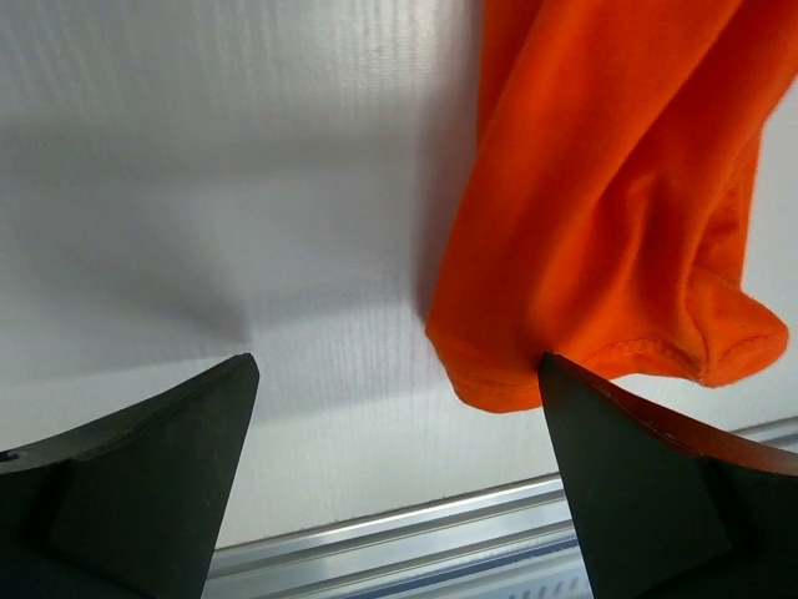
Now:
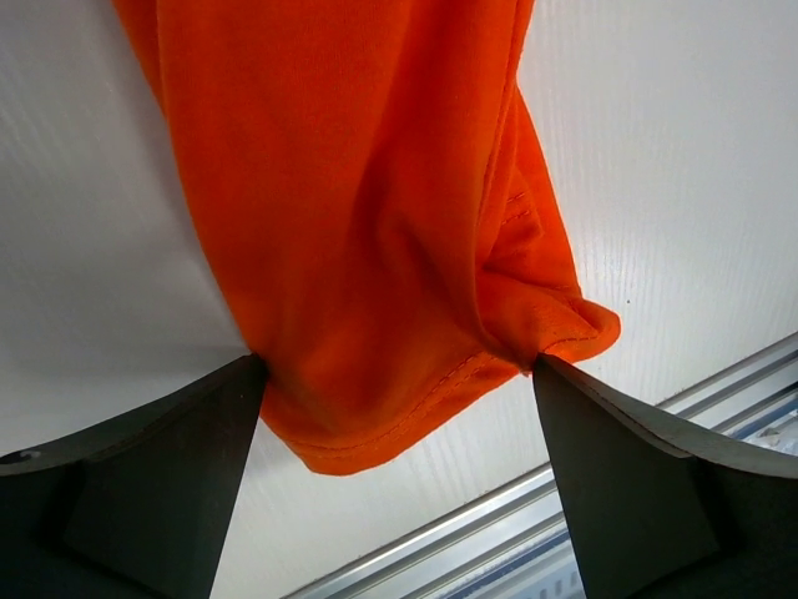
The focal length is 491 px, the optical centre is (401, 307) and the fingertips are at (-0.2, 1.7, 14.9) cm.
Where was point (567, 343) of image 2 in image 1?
[753, 340]
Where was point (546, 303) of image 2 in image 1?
[736, 294]
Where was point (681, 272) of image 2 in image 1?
out of view
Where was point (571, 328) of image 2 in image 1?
[760, 324]
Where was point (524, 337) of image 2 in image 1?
[715, 318]
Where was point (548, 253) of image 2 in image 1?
[726, 252]
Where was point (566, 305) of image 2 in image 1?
[753, 299]
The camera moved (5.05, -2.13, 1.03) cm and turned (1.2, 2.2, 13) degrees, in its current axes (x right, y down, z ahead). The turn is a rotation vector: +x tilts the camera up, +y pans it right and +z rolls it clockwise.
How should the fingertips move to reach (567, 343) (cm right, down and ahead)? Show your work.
Same point in image 1: (753, 340)
Lens distortion: small
With the camera's turn undone = (753, 340) rotated by (-1.2, -2.2, -13) degrees = (725, 273)
Shift in x = 725 − 567 = 158 px
Pixels from centre = 725 − 401 = 324 px
Depth = (focal length × move right − pixels from centre × move ahead) / shift = (491 × 5.05 − 324 × 1.03) / 158 = (2479.55 − 333.72) / 158 = 2145.83 / 158 = 13.6 cm
Right of the camera = (x − centre x) × depth / focal length = (567 − 401) × 13.6 / 491 = 4.6 cm
Down from the camera = (y − centre y) × depth / focal length = (343 − 307) × 13.6 / 491 = 1.0 cm
Offset = (right, down, depth) − fingertips = (4.6, 1.0, 13.6) − (-0.2, 1.7, 14.9) = (4.8, -0.7, -1.3) cm
Between the fingers? maybe
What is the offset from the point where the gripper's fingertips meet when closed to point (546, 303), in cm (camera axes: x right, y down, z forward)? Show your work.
Same point in image 1: (736, 294)
Lens distortion: small
With the camera's turn undone = (736, 294) rotated by (-1.2, -2.2, -13) degrees = (699, 233)
Shift in x = 699 − 546 = 153 px
Pixels from centre = 699 − 401 = 298 px
Depth = (focal length × move right − pixels from centre × move ahead) / shift = (491 × 5.05 − 298 × 1.03) / 153 = (2479.55 − 306.94) / 153 = 2172.61 / 153 = 14.2 cm
Right of the camera = (x − centre x) × depth / focal length = (546 − 401) × 14.2 / 491 = 4.2 cm
Down from the camera = (y − centre y) × depth / focal length = (303 − 307) × 14.2 / 491 = -0.1 cm
Offset = (right, down, depth) − fingertips = (4.2, -0.1, 14.2) − (-0.2, 1.7, 14.9) = (4.4, -1.8, -0.7) cm
Between the fingers? maybe
